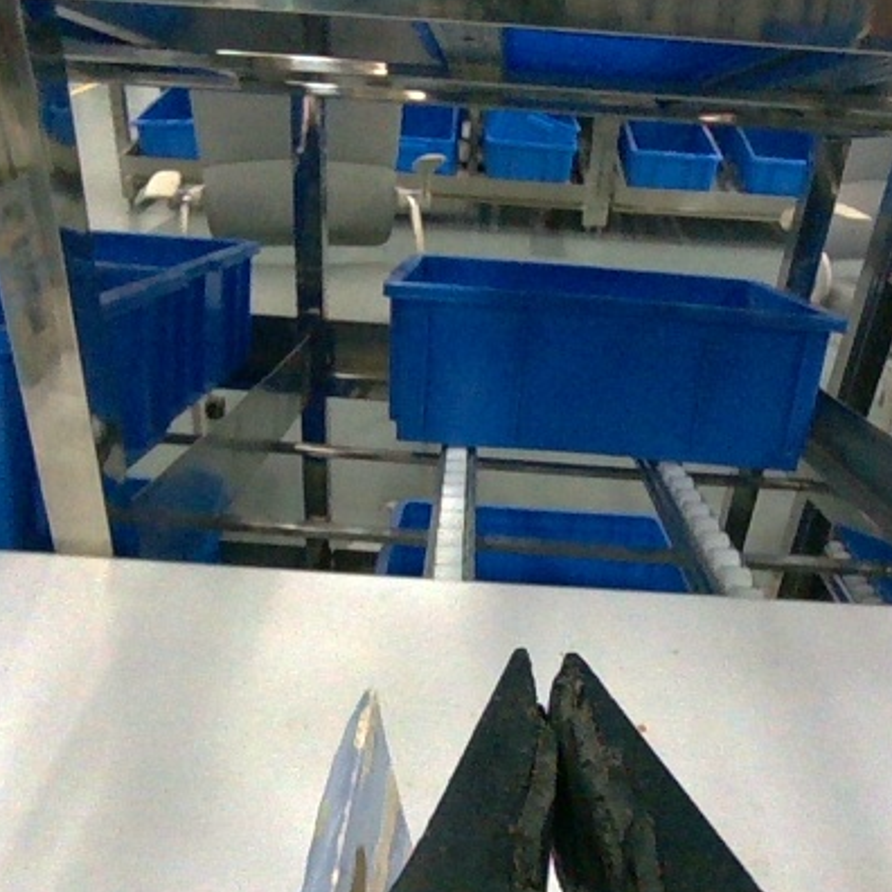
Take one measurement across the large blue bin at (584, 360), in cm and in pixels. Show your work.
True span: about 43.5 cm
Edges: (390, 345), (819, 379)
Apparent span = sqrt((819 - 390)^2 + (379 - 345)^2) = 430 px
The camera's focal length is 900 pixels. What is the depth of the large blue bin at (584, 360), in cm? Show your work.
Distance from the camera = focal length * true span / apparent span = 900 * 43.5 / 430 = 91.0 cm
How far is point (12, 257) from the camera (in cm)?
45.3
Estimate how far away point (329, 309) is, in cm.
122.2
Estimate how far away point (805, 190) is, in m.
1.080
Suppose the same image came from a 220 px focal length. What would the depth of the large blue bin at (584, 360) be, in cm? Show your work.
Distance from the camera = focal length * true span / apparent span = 220 * 43.5 / 430 = 22.3 cm
